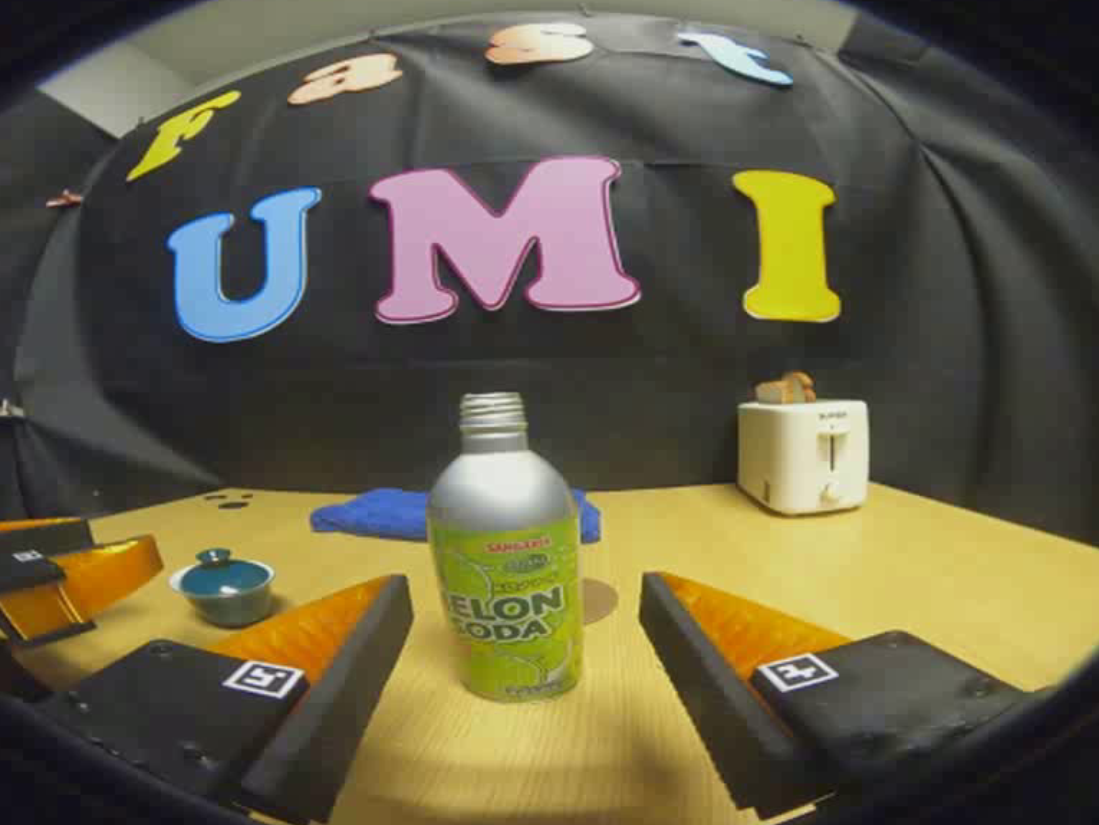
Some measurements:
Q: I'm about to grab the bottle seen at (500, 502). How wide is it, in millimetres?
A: Roughly 64 millimetres
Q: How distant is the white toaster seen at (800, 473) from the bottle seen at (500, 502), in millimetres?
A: Roughly 486 millimetres
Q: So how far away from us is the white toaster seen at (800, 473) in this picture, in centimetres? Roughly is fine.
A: Roughly 50 centimetres
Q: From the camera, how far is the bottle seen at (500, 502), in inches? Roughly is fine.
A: Roughly 7 inches
